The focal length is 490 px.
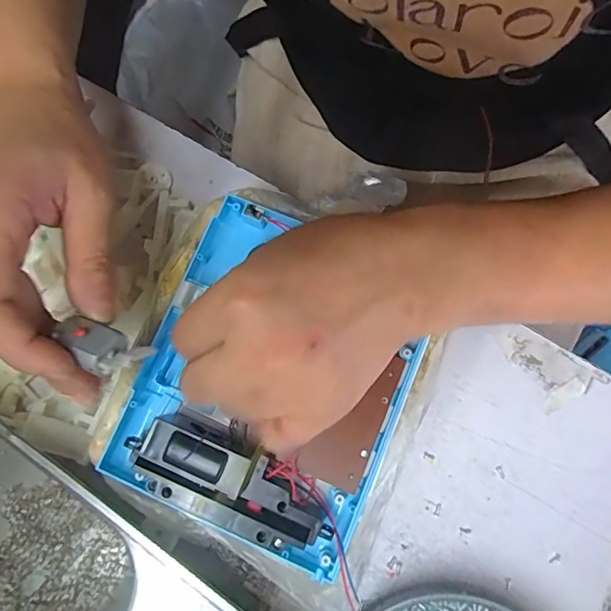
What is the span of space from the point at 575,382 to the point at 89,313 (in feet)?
0.887

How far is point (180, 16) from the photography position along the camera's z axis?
668 mm

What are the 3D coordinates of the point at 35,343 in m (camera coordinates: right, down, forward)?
(-0.101, 0.014, 0.179)

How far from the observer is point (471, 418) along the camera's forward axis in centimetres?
29.2

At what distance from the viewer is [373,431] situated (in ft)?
0.827

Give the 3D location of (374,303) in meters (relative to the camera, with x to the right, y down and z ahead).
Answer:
(0.028, -0.001, 0.199)

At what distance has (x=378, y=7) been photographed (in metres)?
0.205

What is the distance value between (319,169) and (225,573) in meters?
0.292

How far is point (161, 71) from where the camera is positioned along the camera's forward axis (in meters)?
0.660

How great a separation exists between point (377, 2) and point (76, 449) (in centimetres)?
28.0

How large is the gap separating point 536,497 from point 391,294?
0.170 m

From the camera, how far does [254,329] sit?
0.599 feet

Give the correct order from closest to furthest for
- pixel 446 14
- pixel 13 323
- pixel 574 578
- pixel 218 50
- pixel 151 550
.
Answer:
pixel 13 323
pixel 446 14
pixel 151 550
pixel 574 578
pixel 218 50

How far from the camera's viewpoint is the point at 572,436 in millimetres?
288

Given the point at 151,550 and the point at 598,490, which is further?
the point at 598,490

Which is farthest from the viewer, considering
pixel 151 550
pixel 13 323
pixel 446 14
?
pixel 151 550

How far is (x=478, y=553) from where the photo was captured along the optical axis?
0.915ft

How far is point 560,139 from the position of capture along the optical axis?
0.354m

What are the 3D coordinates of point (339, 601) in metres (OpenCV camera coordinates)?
(0.017, 0.145, 0.245)

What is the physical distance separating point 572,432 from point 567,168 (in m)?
0.200

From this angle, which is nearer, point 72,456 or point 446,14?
point 446,14

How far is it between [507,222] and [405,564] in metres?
0.196

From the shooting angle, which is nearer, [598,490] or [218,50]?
[598,490]
